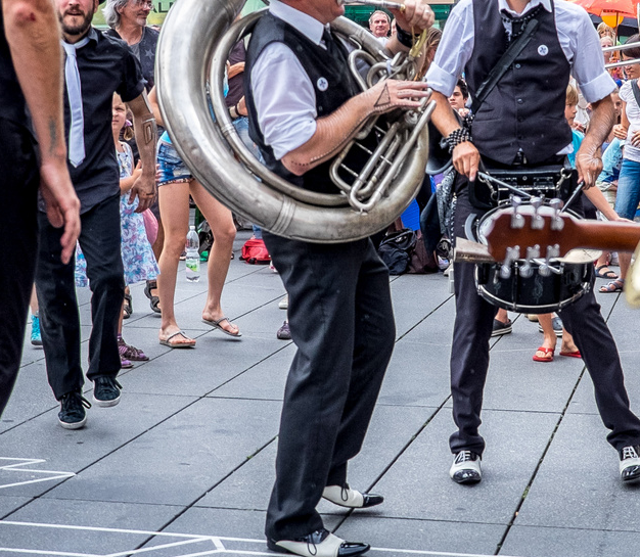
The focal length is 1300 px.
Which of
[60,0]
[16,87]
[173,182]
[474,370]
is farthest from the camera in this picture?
[173,182]

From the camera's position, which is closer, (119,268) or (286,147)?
(286,147)

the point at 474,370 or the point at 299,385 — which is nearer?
the point at 299,385

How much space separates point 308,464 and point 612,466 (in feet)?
4.93

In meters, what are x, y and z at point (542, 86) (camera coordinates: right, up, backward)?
(0.88, 0.76, -5.12)

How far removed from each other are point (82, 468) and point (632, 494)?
2049 millimetres

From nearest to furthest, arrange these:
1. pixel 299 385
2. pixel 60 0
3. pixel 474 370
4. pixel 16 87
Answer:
pixel 16 87 → pixel 299 385 → pixel 474 370 → pixel 60 0

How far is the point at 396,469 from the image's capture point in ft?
16.3

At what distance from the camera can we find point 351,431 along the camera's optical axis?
440 cm

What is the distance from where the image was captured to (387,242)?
10.7m

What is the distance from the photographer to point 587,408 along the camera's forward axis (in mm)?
5931

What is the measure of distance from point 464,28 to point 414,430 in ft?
5.58

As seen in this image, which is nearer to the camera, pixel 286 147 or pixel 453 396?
pixel 286 147

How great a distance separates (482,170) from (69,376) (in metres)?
1.99

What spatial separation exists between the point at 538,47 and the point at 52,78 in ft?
8.65

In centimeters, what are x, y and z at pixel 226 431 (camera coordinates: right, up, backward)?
(-39, -64, -555)

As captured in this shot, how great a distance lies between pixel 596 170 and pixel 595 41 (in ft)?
1.77

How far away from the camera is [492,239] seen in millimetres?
2340

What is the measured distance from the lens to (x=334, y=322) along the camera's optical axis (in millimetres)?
4079

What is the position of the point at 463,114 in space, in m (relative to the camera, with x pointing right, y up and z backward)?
(0.58, 0.66, -5.23)

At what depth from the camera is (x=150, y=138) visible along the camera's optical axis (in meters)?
6.76

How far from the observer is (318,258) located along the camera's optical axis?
412cm

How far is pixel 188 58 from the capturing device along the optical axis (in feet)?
14.6
